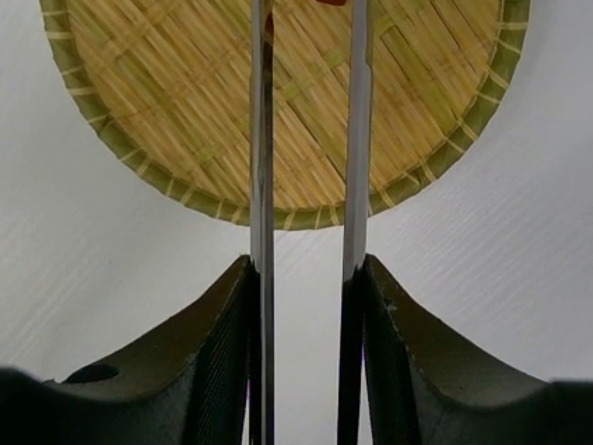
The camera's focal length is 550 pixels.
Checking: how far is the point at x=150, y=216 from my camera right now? 0.259 meters
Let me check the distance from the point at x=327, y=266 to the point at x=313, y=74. 0.095 meters
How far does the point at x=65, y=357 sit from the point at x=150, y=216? 0.104 meters
